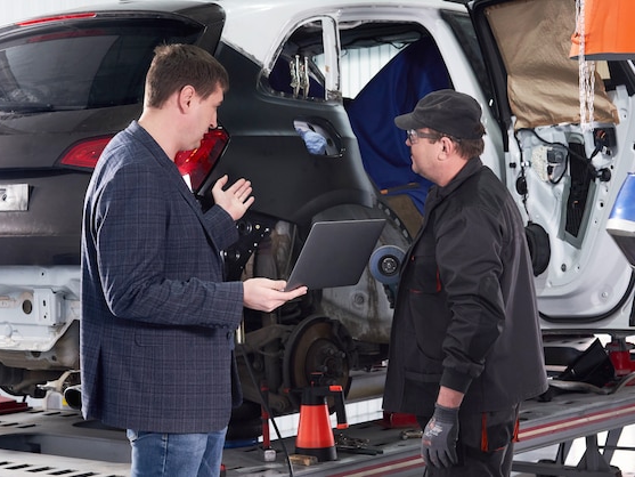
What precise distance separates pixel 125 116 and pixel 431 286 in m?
1.25

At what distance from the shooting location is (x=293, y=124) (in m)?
4.31

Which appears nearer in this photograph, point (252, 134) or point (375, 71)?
point (252, 134)

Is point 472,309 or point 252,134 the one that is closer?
point 472,309

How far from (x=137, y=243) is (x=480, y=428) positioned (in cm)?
129

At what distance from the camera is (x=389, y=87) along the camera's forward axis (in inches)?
219

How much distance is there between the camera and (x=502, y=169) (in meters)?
5.24

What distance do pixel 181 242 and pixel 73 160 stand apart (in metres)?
1.37

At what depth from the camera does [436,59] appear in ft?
18.2

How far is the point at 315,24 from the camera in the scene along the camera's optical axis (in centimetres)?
458

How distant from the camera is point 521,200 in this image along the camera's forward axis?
527 centimetres

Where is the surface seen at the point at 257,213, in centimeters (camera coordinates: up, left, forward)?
(9, 22, 412)

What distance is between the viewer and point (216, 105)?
276cm

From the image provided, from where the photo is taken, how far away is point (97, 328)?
2687 mm

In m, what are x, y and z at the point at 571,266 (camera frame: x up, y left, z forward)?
(-0.13, -1.16, 5.24)

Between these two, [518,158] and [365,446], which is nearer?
[365,446]

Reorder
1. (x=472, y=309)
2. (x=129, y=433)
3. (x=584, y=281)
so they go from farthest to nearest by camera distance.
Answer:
(x=584, y=281) → (x=472, y=309) → (x=129, y=433)

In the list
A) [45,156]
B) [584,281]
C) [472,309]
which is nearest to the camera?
[472,309]

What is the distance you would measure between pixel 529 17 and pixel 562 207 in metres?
0.88

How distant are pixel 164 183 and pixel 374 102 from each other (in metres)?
3.09

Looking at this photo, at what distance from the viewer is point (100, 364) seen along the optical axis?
269 centimetres

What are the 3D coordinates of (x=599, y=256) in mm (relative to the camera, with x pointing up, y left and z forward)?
(-80, -1270, 5178)

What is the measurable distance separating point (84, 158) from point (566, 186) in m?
2.37
